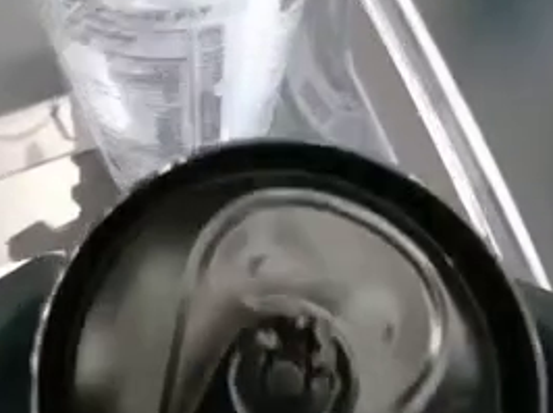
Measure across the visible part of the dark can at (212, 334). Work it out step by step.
True span ≈ 5.6 cm
Endpoints: (38, 334), (535, 334)
Span in pixels = 535 − 38 = 497 px
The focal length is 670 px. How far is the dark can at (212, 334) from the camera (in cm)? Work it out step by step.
Depth = focal length × true span / span in pixels = 670 × 5.6 / 497 = 7.5 cm
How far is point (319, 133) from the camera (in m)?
0.251
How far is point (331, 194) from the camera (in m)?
0.082
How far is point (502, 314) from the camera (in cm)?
7.7
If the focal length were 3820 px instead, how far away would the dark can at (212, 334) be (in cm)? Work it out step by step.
Depth = focal length × true span / span in pixels = 3820 × 5.6 / 497 = 43.0 cm
